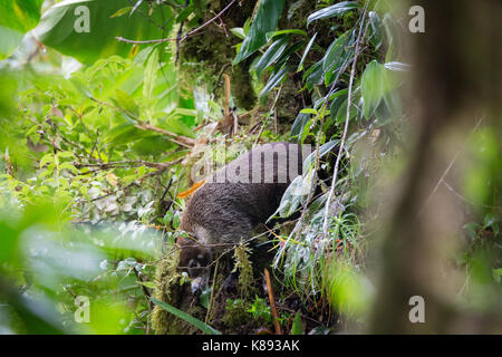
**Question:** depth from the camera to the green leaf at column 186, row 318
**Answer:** It's about 1.6m away.

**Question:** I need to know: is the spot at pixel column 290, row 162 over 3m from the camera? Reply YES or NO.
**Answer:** NO.

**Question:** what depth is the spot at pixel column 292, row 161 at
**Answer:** 2.4m from the camera.

